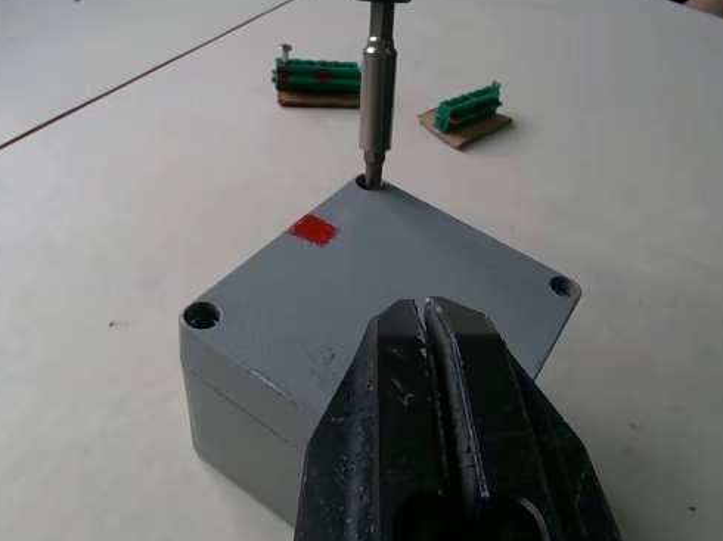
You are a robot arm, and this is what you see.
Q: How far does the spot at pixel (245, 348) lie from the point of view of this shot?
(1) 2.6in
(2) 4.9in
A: 2
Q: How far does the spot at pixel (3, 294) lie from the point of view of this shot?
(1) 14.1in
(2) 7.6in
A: 2
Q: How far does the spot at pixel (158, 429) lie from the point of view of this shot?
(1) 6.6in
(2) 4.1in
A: 1
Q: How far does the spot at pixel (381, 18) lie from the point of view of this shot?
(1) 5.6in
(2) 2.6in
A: 1
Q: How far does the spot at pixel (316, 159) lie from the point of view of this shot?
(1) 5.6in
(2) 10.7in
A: 2
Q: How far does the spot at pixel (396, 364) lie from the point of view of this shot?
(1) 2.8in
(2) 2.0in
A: 1
